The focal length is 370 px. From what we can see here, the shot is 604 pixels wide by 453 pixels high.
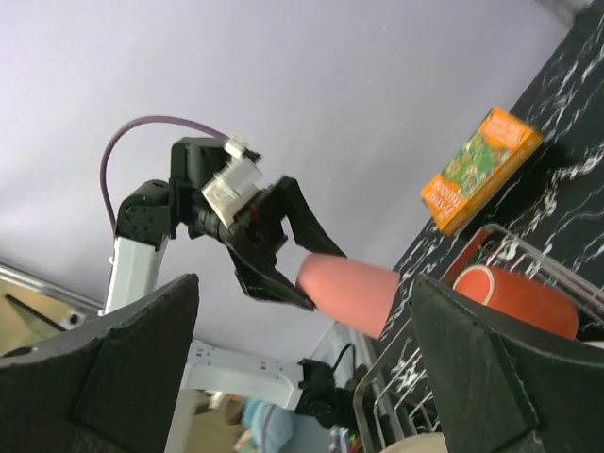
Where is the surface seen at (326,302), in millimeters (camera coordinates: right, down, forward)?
(22, 78, 401)

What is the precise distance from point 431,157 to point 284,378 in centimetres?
53.1

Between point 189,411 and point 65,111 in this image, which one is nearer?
point 65,111

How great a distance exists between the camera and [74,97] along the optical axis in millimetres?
700

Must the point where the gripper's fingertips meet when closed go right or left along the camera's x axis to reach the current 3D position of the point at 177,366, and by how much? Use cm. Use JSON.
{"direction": "left", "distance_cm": 4.1}

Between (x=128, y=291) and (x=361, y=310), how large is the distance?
1.028 feet

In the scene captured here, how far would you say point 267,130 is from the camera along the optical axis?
0.746m

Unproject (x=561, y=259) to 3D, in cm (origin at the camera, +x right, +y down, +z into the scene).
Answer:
(31.7, 3.5, 45.4)

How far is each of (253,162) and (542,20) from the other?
2.188 ft

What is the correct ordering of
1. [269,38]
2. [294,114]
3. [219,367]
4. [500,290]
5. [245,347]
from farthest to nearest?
[245,347] → [294,114] → [269,38] → [219,367] → [500,290]

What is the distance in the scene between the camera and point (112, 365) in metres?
0.084

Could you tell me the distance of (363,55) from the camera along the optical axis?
69.4 centimetres

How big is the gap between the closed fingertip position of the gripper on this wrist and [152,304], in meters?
0.061

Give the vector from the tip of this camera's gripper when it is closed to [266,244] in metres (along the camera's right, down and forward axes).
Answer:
(-0.044, -0.003, 0.285)

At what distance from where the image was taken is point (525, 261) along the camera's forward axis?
500 millimetres

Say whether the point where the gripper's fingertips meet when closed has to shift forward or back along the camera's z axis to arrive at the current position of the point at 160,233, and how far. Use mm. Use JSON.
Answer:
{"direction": "forward", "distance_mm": 302}

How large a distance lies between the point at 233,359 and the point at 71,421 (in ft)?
1.841

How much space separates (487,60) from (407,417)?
0.661 metres

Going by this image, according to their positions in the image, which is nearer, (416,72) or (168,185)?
(168,185)

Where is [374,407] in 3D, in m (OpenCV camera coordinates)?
(0.118, 0.305, 0.635)

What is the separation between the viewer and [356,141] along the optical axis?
0.762 m

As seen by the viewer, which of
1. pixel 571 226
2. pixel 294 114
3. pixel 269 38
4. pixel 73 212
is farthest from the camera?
pixel 73 212

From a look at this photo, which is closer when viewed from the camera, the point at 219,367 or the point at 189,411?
the point at 219,367

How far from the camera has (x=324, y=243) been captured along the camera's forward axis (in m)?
0.437

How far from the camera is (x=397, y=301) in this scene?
2.413 ft

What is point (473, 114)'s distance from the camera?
0.749m

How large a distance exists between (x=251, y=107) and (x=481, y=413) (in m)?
0.714
